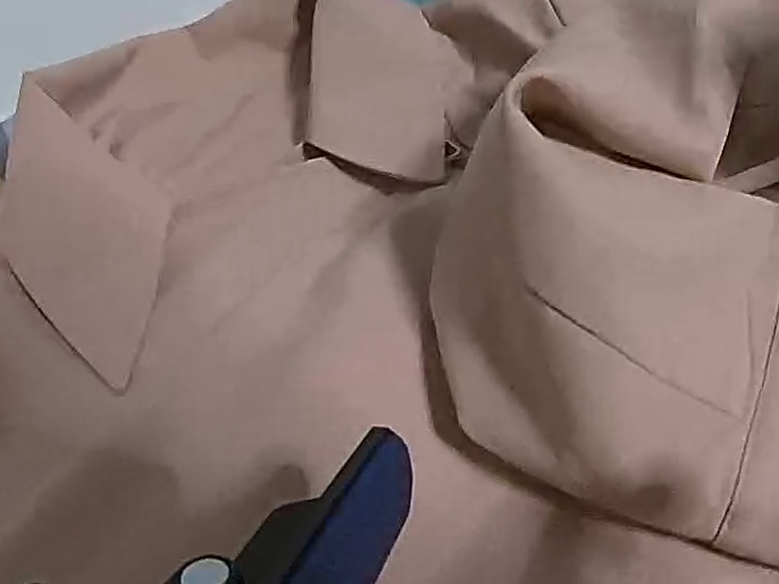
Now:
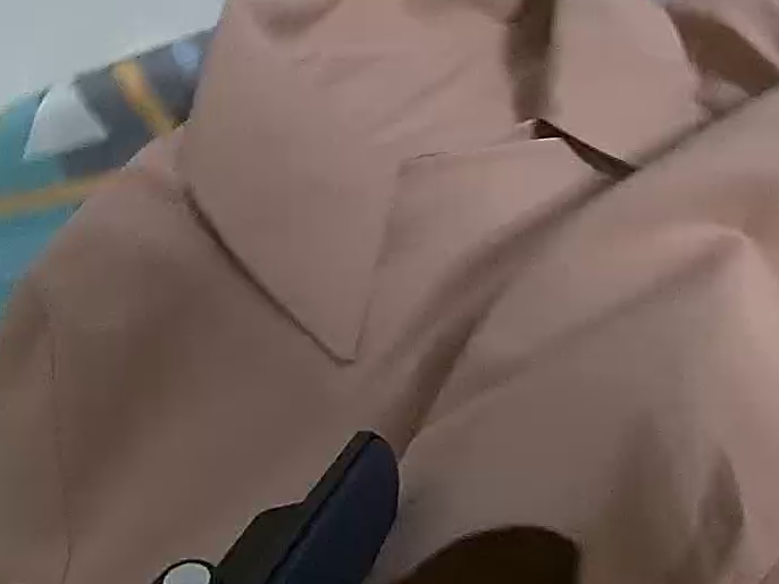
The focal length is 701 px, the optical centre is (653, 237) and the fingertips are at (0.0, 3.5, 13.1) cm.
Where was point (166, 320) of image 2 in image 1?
out of view
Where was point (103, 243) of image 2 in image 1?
out of view
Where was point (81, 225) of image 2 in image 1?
out of view
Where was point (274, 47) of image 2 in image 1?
[70, 115]
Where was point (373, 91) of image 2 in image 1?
[167, 137]
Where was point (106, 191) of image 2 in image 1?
out of view
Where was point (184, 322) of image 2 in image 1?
[0, 374]
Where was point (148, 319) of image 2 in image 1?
out of view
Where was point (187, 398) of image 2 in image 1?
[1, 438]
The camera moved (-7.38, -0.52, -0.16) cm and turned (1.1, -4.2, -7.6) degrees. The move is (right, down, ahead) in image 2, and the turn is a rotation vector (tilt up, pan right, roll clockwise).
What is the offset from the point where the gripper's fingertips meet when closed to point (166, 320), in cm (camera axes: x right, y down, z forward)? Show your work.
In image 1: out of view, so can't triangulate
Depth ≈ 16.9 cm
Right of the camera ≈ -14.4 cm
Down from the camera ≈ 2.5 cm
From the fingertips = (right, down, depth) - fingertips = (-14.4, 2.5, 16.9) - (0.0, 3.5, 13.1) = (-14.4, -1.0, 3.8) cm
Would closing now pinch that exact spot? no
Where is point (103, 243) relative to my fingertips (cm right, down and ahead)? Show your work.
In image 1: out of view, so can't triangulate
Depth ≈ 17.2 cm
Right of the camera ≈ -17.5 cm
Down from the camera ≈ 0.2 cm
From the fingertips = (right, down, depth) - fingertips = (-17.5, 0.2, 17.2) - (0.0, 3.5, 13.1) = (-17.5, -3.3, 4.1) cm
Would closing now pinch that exact spot? no
